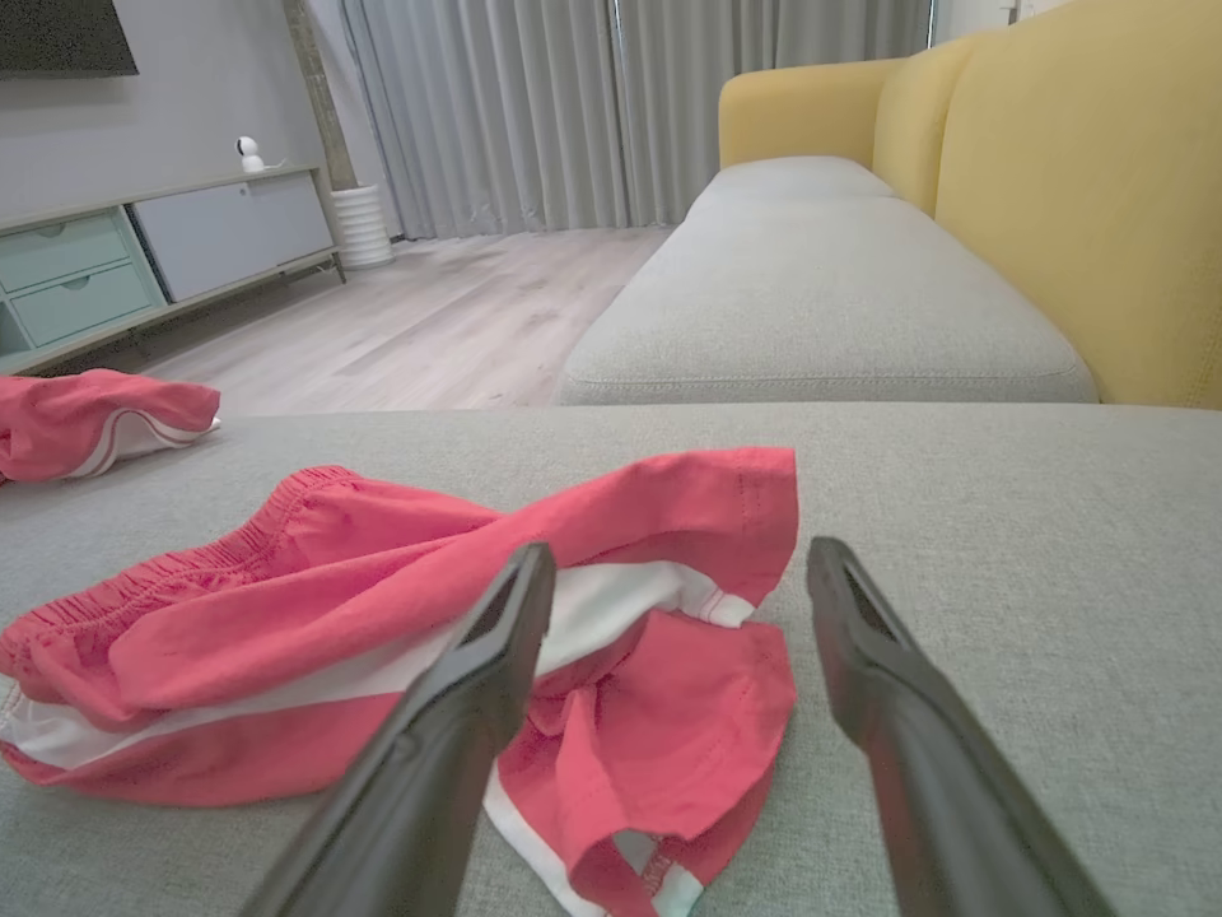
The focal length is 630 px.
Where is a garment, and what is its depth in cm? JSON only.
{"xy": [17, 428], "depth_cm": 39.9}
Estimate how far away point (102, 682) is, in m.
0.203
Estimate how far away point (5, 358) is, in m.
1.651
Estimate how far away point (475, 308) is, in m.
2.302
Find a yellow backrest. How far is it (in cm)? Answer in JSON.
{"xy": [1211, 180], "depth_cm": 47.0}
